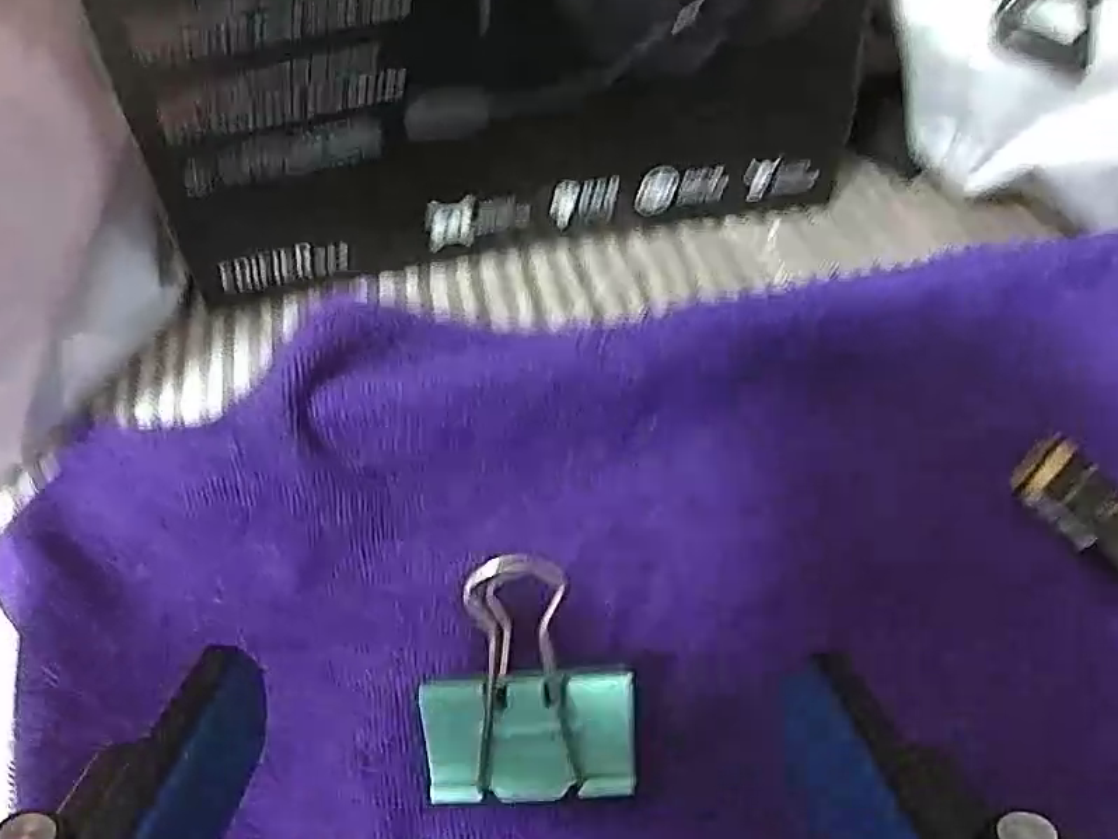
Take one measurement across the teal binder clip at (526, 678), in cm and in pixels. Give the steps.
Physical size ~ 4.0 cm
Edges: (425, 682), (632, 675)
Apparent size = sqrt((632 - 425)**2 + (682 - 675)**2) = 207 px
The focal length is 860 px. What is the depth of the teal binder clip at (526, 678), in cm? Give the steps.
Distance from the camera = focal length * physical size / apparent size = 860 * 4.0 / 207 = 16.6 cm
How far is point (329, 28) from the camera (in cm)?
19.2
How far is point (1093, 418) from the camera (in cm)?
20.8
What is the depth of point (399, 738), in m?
0.176
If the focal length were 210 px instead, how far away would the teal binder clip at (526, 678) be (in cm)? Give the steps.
Distance from the camera = focal length * physical size / apparent size = 210 * 4.0 / 207 = 4.1 cm
